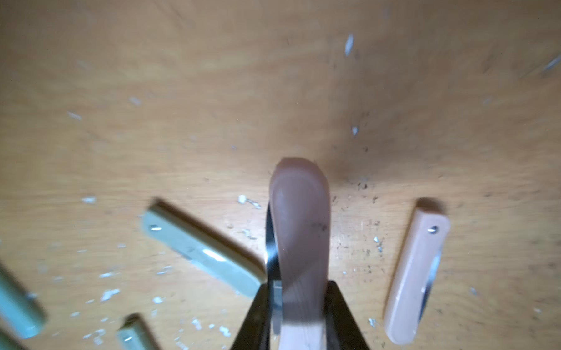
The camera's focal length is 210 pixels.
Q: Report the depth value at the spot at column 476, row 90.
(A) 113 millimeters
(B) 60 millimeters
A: A
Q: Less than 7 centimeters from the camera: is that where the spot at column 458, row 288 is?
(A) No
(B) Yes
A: A
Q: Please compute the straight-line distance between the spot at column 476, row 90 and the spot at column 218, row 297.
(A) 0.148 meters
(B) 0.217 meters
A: B
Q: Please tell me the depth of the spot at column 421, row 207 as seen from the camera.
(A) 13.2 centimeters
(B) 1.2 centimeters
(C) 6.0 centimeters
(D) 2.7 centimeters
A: A
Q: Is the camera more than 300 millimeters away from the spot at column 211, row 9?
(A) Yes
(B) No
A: B
